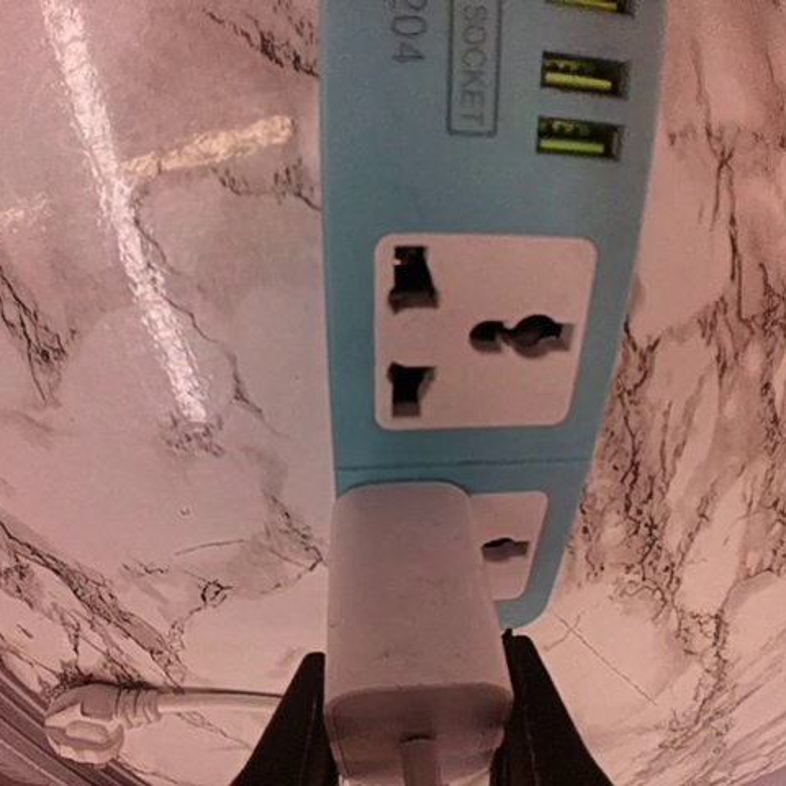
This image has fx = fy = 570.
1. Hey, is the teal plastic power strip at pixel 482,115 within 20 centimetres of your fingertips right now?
yes
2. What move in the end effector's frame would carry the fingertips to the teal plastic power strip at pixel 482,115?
1.1 centimetres to the right, 9.0 centimetres up and 1.7 centimetres forward
